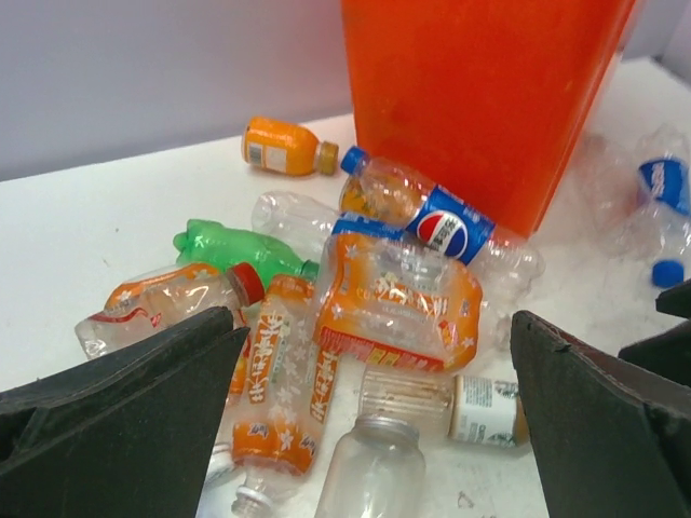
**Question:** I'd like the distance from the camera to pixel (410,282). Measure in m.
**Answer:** Close to 0.415m.

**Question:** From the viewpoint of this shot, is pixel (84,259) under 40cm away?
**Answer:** No.

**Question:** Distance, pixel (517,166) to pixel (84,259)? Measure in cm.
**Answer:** roughly 48.8cm

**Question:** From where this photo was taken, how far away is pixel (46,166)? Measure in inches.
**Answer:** Close to 26.3in.

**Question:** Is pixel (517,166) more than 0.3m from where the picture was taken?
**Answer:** Yes.

